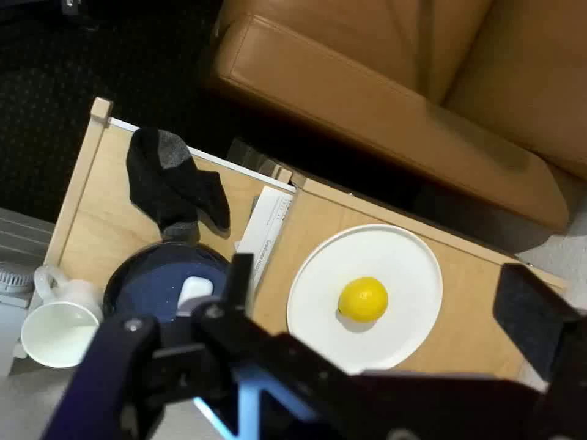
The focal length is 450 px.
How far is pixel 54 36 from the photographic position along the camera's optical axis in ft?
3.717

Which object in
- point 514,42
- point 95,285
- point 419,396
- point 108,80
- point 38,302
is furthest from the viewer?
point 108,80

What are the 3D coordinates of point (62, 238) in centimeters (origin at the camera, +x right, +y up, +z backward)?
(-32.1, -2.5, -63.0)

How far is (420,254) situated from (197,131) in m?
0.775

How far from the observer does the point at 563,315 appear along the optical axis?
0.413 feet

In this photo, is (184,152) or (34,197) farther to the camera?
(34,197)

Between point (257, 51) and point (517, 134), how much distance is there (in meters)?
0.533

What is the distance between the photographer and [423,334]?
0.758 meters

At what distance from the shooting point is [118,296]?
630 millimetres

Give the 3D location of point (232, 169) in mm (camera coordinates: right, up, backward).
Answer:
(-89, 74, -660)

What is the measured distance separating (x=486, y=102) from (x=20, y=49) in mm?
1105

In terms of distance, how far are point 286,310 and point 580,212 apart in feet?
2.088

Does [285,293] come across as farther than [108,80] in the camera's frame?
No

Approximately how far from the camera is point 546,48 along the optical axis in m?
0.827

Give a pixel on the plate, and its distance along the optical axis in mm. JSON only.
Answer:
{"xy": [316, 305], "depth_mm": 713}

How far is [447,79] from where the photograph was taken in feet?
3.293

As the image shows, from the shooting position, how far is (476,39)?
994 millimetres

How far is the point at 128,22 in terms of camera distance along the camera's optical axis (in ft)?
3.810
